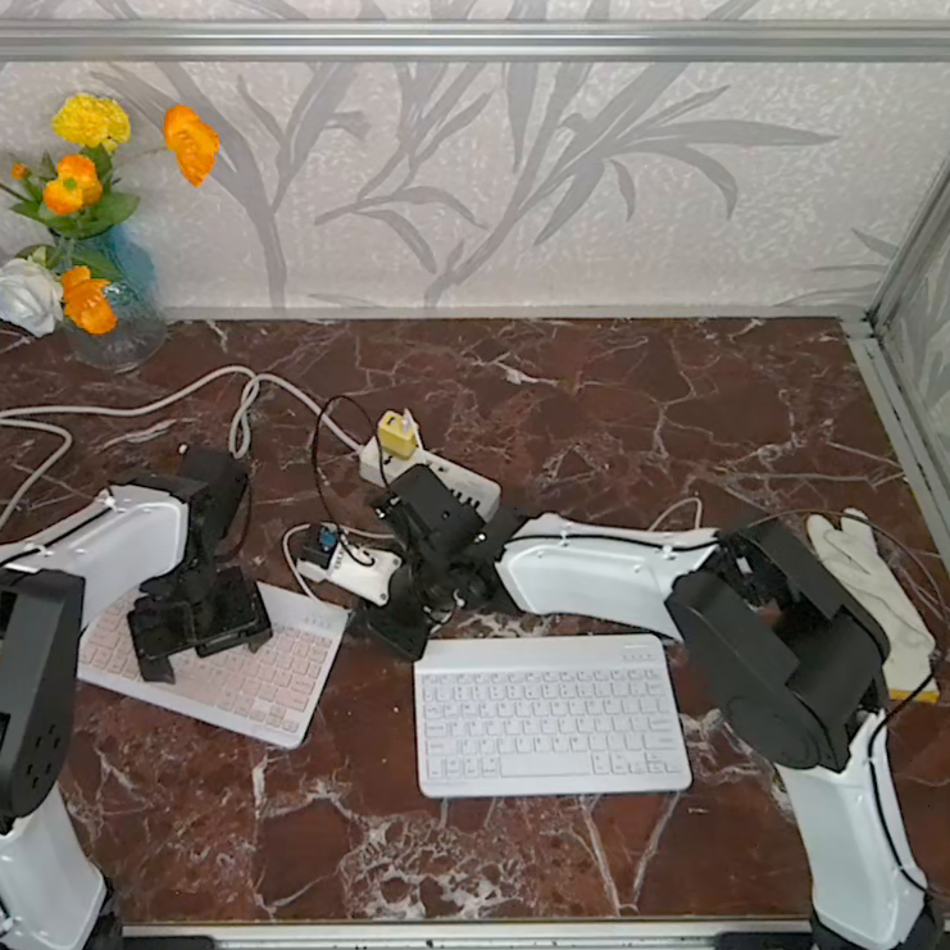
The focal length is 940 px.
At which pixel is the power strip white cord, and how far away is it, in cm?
(219, 371), 116.3 cm
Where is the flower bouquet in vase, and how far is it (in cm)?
(89, 280), 90.4 cm
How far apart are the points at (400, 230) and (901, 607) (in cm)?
69.6
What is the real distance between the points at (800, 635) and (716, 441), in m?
0.573
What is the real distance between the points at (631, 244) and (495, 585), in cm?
63.3
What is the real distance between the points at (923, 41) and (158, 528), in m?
0.884
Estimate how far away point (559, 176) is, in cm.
111.8
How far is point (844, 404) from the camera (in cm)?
114.5
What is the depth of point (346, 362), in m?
1.190
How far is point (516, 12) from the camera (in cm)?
96.8
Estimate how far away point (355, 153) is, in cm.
109.1
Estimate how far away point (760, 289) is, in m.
1.262
